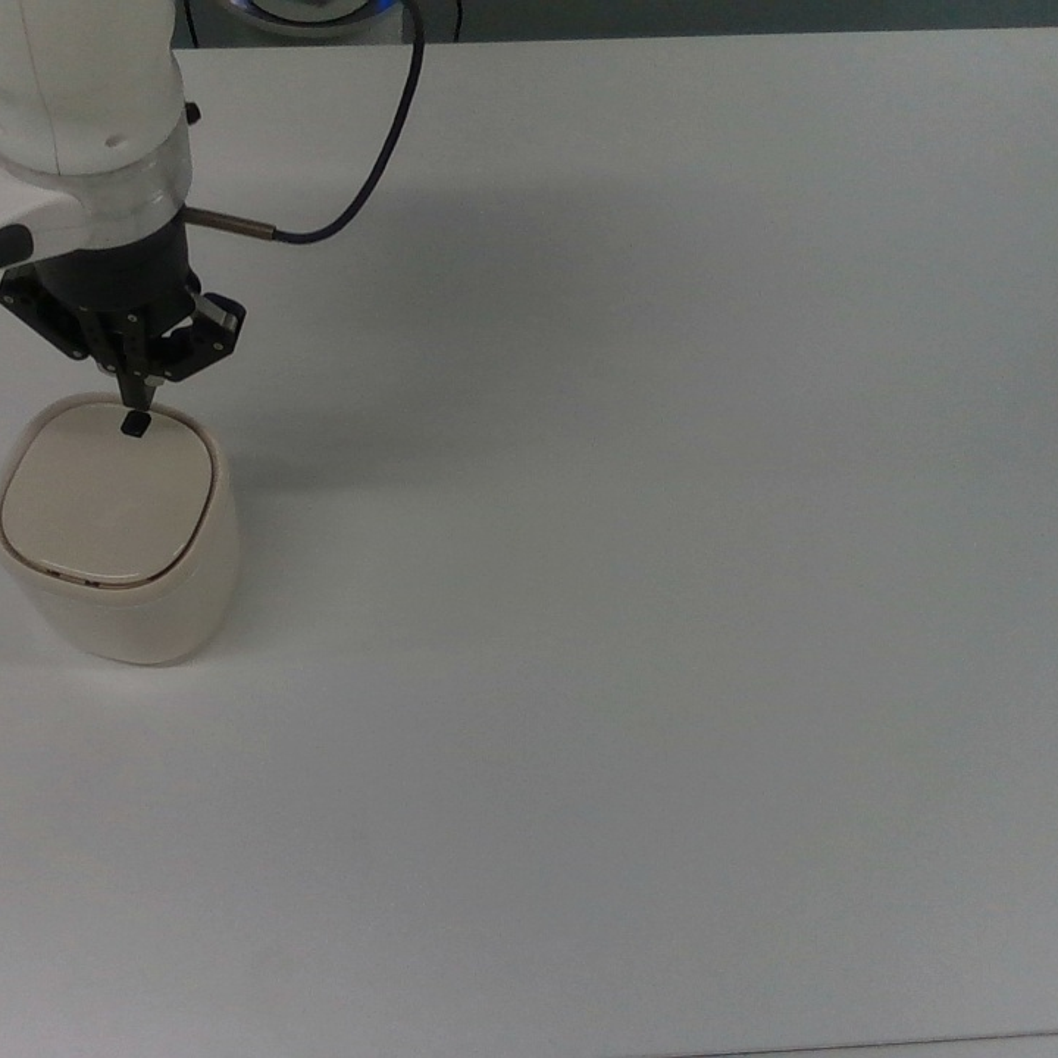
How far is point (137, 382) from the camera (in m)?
0.72
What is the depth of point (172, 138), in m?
0.55
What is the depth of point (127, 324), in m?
0.66
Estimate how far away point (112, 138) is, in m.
0.52
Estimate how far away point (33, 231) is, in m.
0.55
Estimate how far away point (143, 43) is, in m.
0.49
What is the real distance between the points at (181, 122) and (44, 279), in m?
0.12
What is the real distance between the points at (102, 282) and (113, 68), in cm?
13.1
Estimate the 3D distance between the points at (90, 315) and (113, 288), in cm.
5.5
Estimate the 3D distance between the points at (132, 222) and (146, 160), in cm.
3.4
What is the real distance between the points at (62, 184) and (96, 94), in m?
0.05
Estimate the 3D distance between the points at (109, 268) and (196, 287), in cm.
7.2
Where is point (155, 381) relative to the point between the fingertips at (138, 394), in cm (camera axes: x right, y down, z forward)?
1.4, -0.5, -2.5
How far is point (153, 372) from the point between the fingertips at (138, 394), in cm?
4.0
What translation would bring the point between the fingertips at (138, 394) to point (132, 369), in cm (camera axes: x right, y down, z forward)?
0.7, -0.9, -4.6
